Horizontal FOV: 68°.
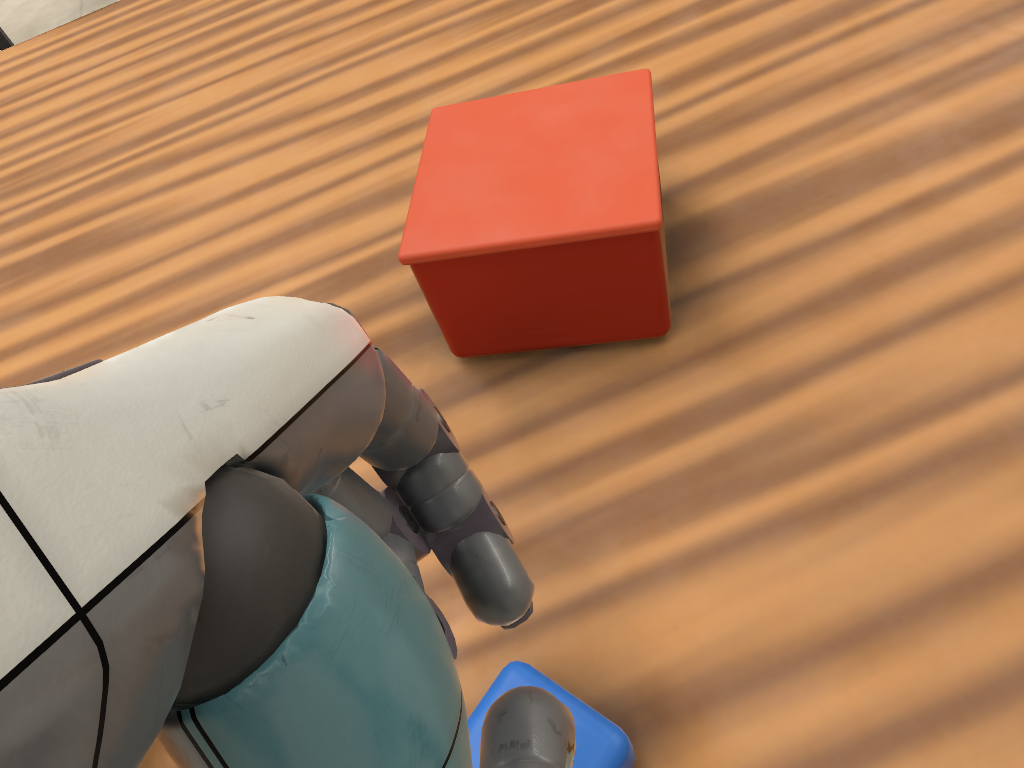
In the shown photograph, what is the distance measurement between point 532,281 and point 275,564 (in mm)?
315

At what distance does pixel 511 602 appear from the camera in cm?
19.9

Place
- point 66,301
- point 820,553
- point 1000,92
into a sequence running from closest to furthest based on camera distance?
point 820,553
point 1000,92
point 66,301

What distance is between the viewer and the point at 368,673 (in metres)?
0.095

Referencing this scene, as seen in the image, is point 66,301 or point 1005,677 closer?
point 1005,677

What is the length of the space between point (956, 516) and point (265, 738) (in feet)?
1.068

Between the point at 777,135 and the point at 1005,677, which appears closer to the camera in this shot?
the point at 1005,677

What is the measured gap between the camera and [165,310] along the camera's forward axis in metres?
0.556

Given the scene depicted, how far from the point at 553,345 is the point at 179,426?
0.348 metres

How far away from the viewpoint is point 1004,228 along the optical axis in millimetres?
416

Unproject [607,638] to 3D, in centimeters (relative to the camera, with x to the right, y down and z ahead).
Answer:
(4.2, 11.1, 33.3)

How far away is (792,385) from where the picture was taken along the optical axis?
0.388 m

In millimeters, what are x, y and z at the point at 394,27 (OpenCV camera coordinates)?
(-115, -349, 746)

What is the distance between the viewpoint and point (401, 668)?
0.325ft

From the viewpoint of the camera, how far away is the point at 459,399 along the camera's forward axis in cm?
43.6

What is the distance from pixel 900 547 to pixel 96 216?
0.663m

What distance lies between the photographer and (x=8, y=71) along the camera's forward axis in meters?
0.928

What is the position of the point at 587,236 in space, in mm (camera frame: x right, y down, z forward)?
(36, -71, 365)

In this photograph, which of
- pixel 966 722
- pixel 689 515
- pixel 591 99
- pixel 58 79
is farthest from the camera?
pixel 58 79

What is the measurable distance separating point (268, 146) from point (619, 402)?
1.415 ft

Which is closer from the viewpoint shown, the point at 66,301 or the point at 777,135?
the point at 777,135

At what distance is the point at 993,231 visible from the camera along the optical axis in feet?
1.368

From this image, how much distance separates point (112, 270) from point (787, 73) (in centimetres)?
53.6
